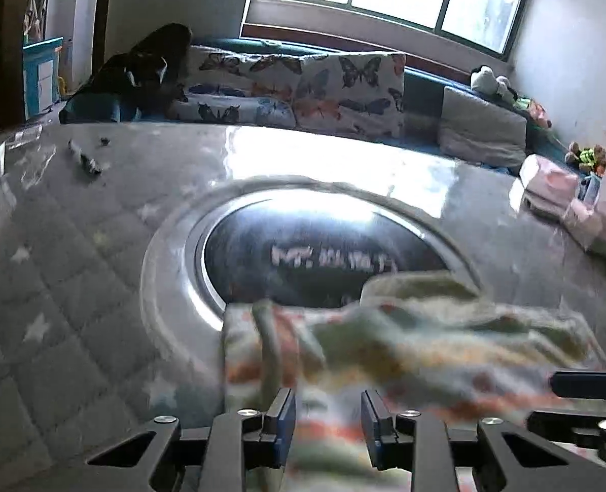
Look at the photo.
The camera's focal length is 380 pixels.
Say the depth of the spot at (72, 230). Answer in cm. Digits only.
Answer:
29.9
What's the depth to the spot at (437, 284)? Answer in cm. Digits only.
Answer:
29.9
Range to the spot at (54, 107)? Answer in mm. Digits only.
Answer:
2776
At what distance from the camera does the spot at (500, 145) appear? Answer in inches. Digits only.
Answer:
76.0
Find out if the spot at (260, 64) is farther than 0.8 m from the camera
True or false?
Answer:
true
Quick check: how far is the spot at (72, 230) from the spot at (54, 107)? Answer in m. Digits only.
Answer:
3.517
